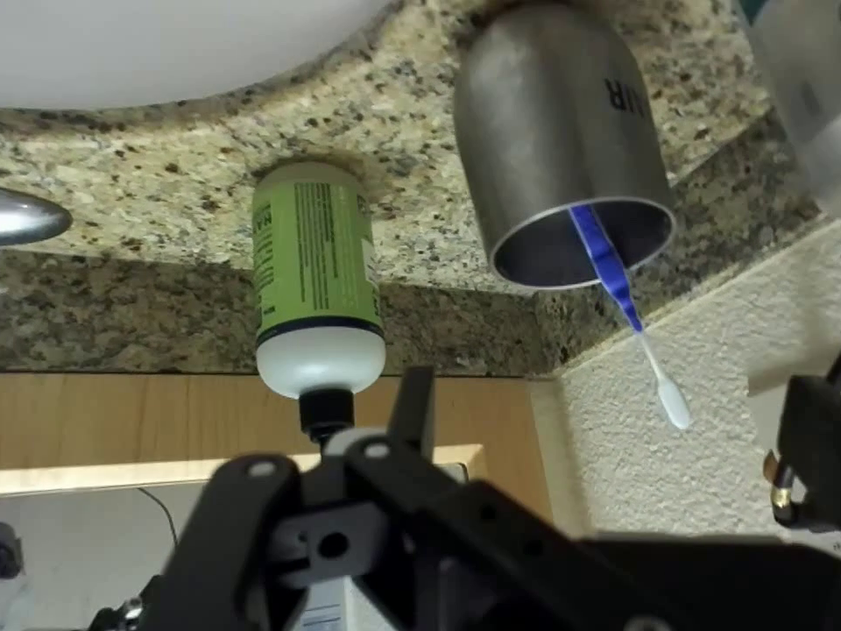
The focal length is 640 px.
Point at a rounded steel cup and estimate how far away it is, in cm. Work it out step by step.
Pixel: (557, 131)
Edge pixels: (464, 167), (652, 120)
Apparent size = √((652 − 464)² + (167 − 120)²) = 194 px
Physical size ≈ 8.4 cm
Depth = focal length × physical size ÷ apparent size = 640 × 8.4 ÷ 194 = 27.7 cm
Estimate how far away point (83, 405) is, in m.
0.38
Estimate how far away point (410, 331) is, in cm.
51.8
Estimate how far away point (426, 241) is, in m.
0.47
